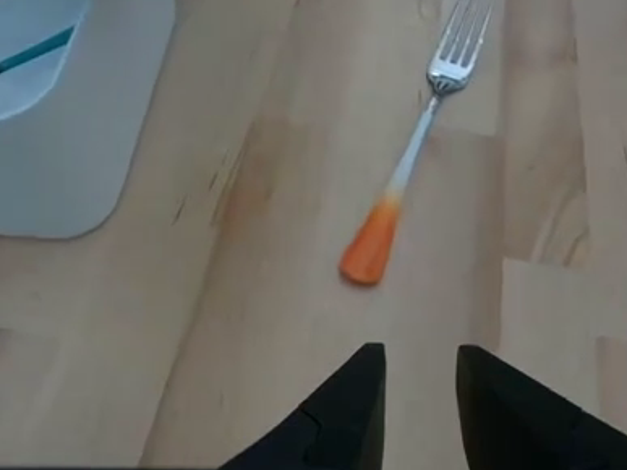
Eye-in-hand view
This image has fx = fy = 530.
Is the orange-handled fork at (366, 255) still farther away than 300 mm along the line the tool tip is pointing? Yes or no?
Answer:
No.
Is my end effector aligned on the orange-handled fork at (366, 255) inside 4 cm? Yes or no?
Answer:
Yes.
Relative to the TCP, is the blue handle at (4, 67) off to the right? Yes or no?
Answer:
No.
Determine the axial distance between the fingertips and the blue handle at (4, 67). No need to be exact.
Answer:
Roughly 18 cm.
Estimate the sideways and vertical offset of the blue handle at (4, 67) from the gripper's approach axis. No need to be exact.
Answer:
Left by 20 cm, then up by 7 cm.
